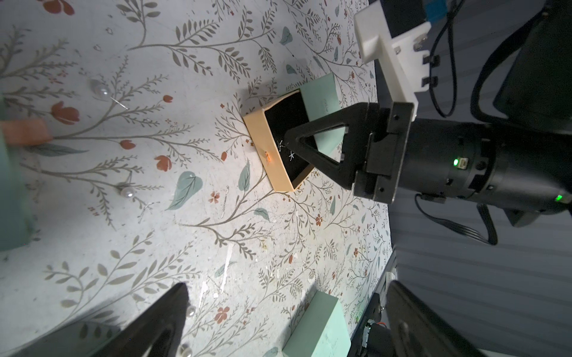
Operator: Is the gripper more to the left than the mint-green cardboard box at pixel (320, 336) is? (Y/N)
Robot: Y
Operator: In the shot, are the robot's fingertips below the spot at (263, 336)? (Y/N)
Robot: N
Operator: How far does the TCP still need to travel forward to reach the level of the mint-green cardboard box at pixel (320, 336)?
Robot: About 0.08 meters
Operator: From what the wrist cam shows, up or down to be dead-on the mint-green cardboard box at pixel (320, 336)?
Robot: Down
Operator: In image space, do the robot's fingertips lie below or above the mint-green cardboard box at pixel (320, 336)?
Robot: Above
